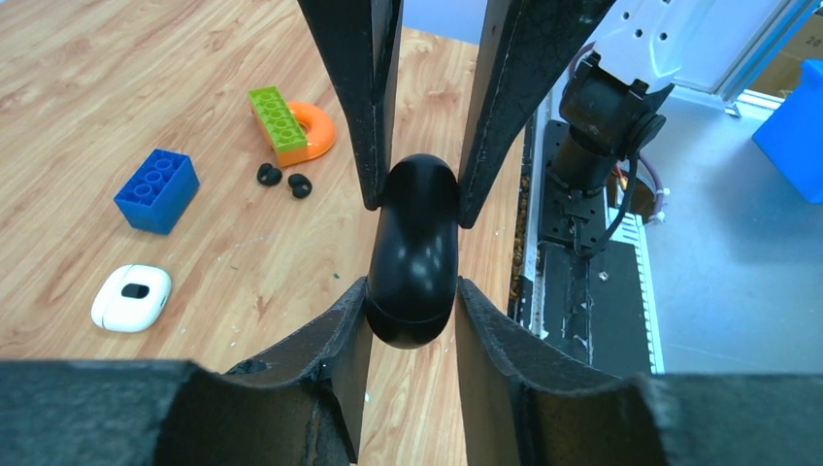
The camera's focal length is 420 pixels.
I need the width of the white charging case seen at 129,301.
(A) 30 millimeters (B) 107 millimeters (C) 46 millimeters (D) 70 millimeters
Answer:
(C)
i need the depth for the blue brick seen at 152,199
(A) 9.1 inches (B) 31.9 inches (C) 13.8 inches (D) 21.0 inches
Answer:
(C)
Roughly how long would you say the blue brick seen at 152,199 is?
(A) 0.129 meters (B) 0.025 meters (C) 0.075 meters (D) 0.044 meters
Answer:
(C)
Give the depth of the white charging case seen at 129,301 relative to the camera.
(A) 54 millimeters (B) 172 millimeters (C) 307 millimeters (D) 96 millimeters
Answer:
(C)
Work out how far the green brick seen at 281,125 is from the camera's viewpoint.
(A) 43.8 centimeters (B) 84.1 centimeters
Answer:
(A)
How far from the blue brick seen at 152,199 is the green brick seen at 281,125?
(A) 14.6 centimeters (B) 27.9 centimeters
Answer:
(A)
